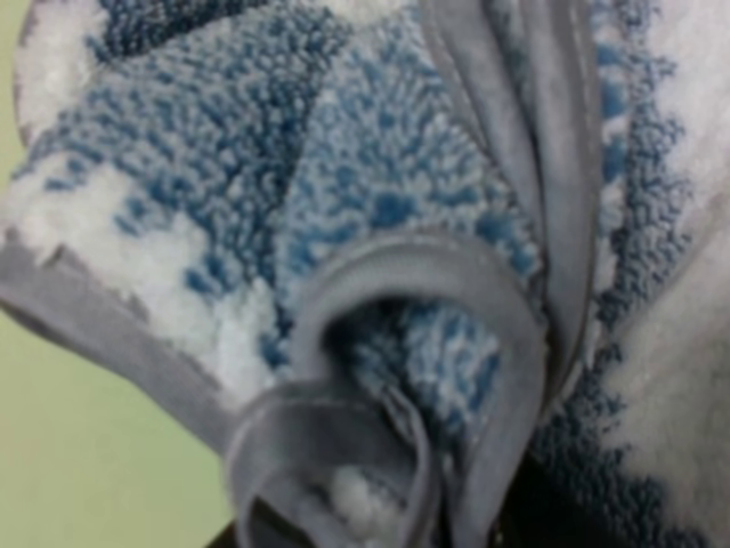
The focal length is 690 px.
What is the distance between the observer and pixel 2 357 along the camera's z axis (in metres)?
0.208

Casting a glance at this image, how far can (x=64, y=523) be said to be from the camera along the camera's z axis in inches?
8.26

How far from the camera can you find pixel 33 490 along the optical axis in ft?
0.689

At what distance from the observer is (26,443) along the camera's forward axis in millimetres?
210
